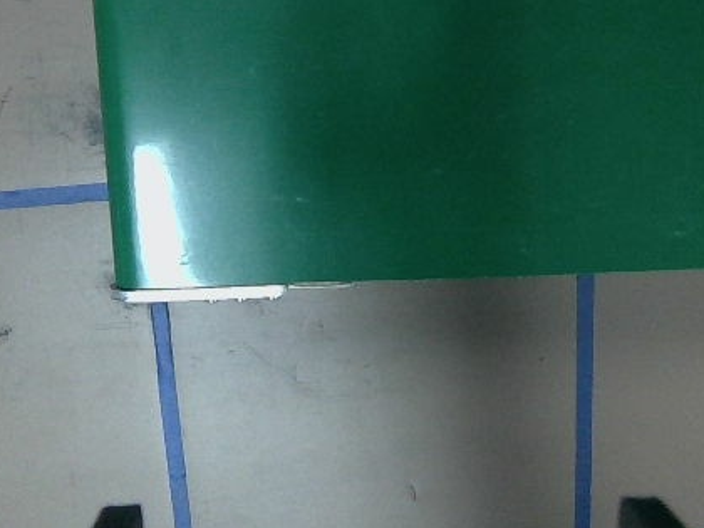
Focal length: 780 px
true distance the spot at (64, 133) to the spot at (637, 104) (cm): 28.8
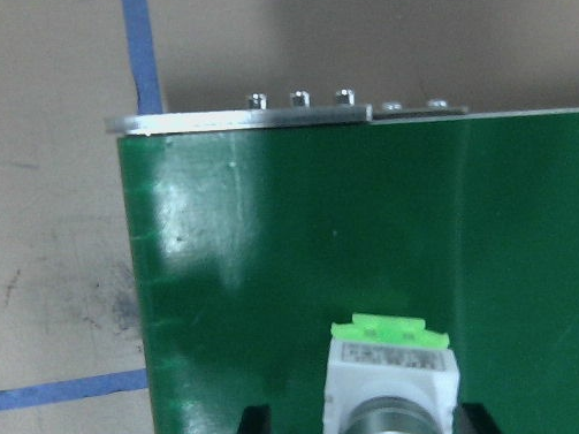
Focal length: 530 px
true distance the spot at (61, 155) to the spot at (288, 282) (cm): 11.9
